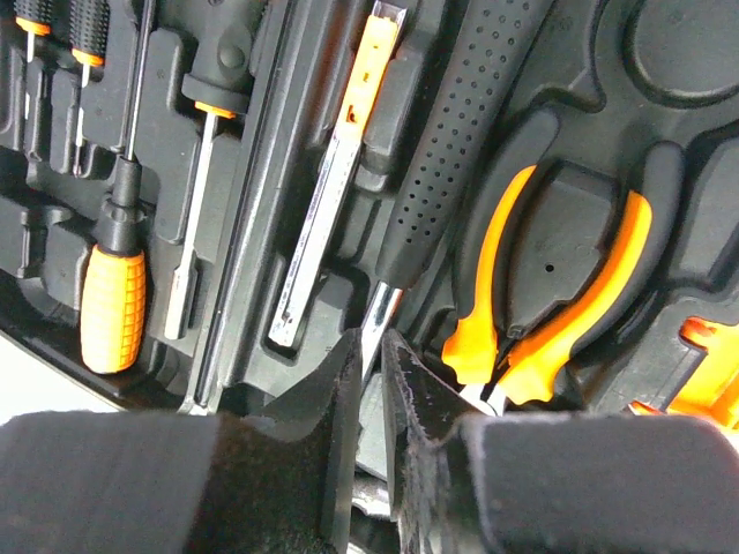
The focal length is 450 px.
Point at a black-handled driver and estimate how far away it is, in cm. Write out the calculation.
Pixel: (460, 139)
Opposite edges: (410, 165), (464, 190)
Size in pixels = sqrt((464 - 410)^2 + (190 - 165)^2) = 60 px
Actual size: about 1.9 cm
Depth = focal length * actual size / size in pixels = 450 * 1.9 / 60 = 14.2 cm
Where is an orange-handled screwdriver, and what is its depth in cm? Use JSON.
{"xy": [113, 306], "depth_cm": 20.5}
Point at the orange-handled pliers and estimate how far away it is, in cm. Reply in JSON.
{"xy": [468, 344], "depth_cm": 15.7}
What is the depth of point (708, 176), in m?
0.125
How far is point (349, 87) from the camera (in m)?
0.147
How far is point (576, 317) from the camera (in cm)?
14.8
